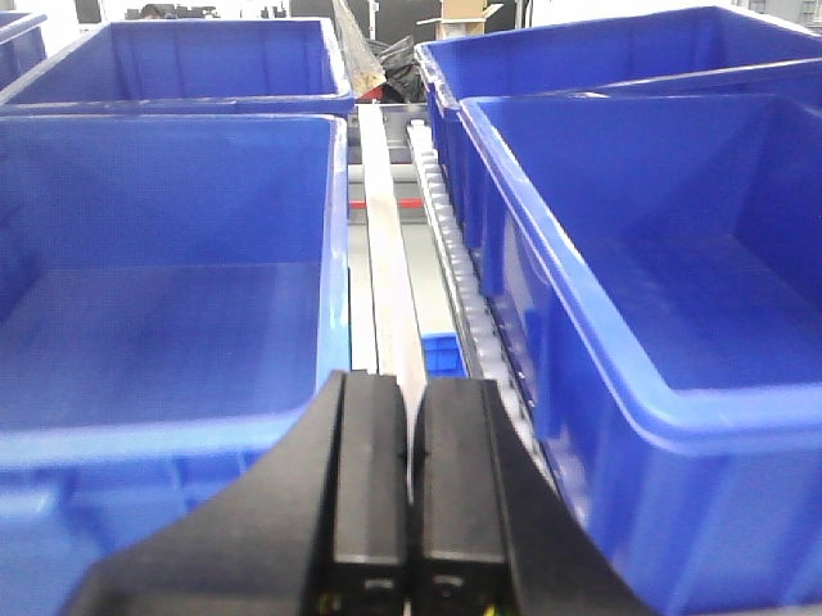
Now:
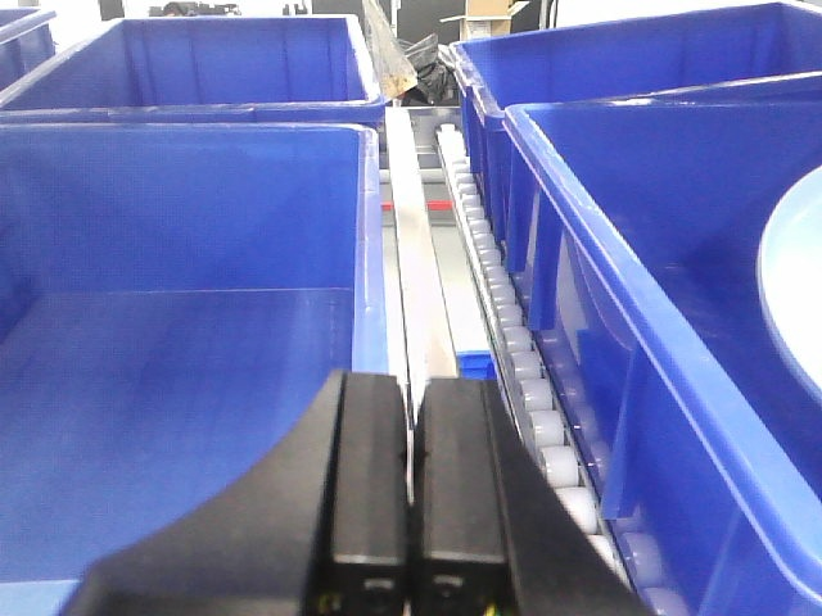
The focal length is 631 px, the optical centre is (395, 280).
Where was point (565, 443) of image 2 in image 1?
[510, 386]
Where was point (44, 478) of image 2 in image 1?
[56, 420]
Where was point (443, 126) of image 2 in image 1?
[414, 121]
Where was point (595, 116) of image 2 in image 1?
[539, 107]
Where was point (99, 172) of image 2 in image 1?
[97, 159]
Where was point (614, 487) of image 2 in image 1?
[542, 412]
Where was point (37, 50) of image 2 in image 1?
[30, 51]
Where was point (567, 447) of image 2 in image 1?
[510, 389]
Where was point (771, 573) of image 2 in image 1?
[634, 440]
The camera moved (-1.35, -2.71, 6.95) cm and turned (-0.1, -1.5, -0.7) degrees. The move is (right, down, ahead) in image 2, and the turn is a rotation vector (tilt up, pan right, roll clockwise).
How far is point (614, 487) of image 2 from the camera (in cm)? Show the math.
Same point in image 1: (542, 412)
Lens distortion: small
Corrected for the turn = (542, 412) rotated by (0.1, 1.5, 0.7) degrees = (558, 414)
Shift in y = 414 - 487 = -73 px
Pixels from centre = 414 - 280 = 134 px
Depth = (focal length * move down - pixels from centre * move ahead) / shift = (631 * (-2.71) - 134 * 6.95) / (-73) = (-1710.01 - 931.3) / (-73) = -2641.31 / (-73) = 36.2 cm
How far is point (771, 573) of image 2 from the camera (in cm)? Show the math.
Same point in image 1: (634, 440)
Lens distortion: small
Corrected for the turn = (634, 440) rotated by (0.1, 1.5, 0.7) degrees = (651, 444)
Shift in y = 444 - 573 = -129 px
Pixels from centre = 444 - 280 = 164 px
Depth = (focal length * move down - pixels from centre * move ahead) / shift = (631 * (-2.71) - 164 * 6.95) / (-129) = (-1710.01 - 1139.8) / (-129) = -2849.81 / (-129) = 22.1 cm
